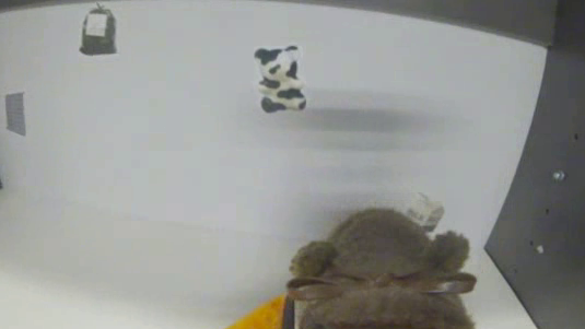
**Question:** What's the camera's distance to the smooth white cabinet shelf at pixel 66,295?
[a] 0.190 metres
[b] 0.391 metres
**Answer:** a

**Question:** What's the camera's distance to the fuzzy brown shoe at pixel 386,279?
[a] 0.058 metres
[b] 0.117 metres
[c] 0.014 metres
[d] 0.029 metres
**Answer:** b

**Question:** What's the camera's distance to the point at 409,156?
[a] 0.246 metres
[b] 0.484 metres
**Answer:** a

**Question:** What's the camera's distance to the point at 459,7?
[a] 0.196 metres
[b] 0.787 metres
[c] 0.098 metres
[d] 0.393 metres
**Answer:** a

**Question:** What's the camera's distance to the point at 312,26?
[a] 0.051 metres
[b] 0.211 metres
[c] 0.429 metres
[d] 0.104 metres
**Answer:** b

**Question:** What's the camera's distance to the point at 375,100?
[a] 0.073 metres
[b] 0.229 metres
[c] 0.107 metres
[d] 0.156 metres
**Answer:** b

